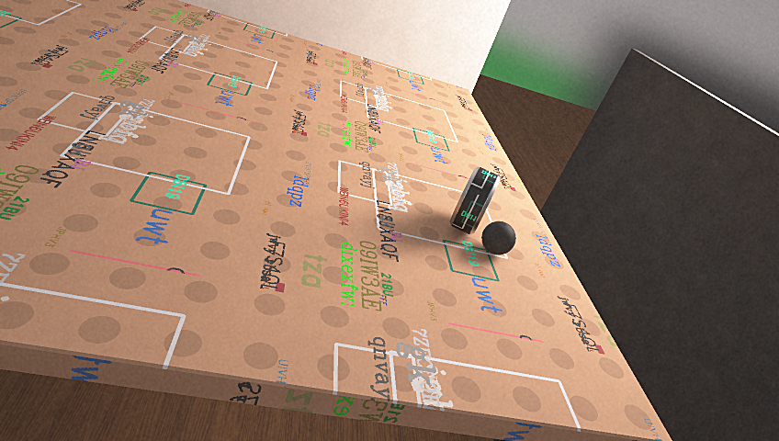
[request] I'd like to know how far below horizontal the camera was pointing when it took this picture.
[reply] approximately 30 deg
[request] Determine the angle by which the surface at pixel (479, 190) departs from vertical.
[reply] approximately 43 deg
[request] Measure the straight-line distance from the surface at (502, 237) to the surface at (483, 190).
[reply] approximately 0.062 metres
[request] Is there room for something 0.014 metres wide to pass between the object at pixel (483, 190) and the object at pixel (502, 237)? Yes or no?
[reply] no
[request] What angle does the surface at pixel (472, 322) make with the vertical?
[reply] approximately 90 deg
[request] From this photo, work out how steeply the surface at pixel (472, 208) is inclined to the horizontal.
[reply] approximately 78 deg
